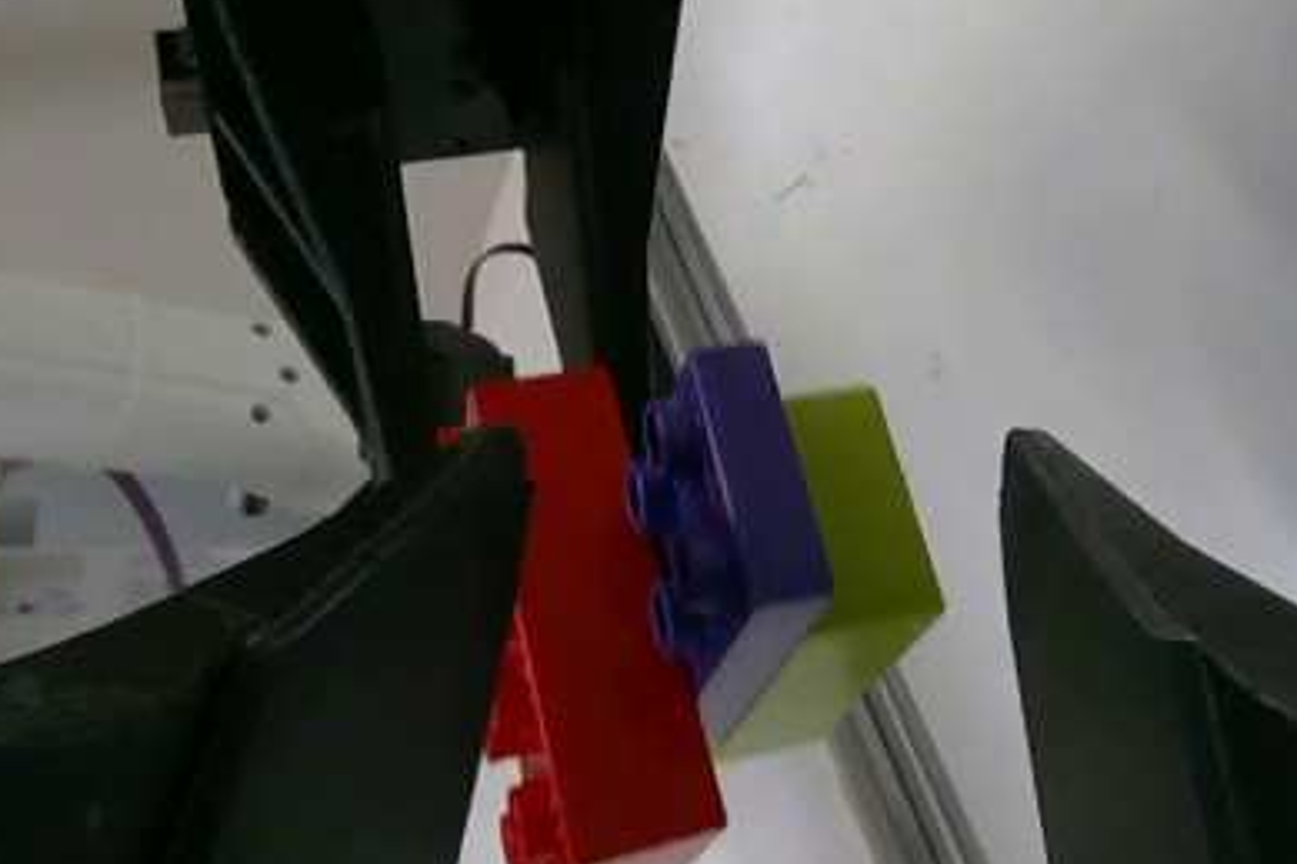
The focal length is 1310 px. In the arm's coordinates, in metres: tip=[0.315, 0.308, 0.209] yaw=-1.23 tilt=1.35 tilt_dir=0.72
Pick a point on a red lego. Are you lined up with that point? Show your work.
Red lego: at (615, 808)
Spot straight below the gripper: (758, 451)
Gap right in the picture ~ -0.018 m
Gap up in the picture ~ -0.039 m
Picture right, in the arm's axes = (cos(yaw), sin(yaw)) = (cos(-1.23), sin(-1.23)) = (0.334, -0.942)
Picture up, in the arm's axes = (-sin(yaw), cos(yaw)) = (0.942, 0.334)
Move = gap right * picture right + gap up * picture up = -0.018 * (0.334, -0.942) + (-0.039) * (0.942, 0.334) = (-0.043, 0.004) m
Goal = tip + move = (0.315, 0.308) + (-0.043, 0.004) = (0.272, 0.312) m
Length of the move = sqrt((-0.043)**2 + 0.004**2) = 0.043 m
Lined up (within 0.02 m)? 0.043 >= 0.02, so no
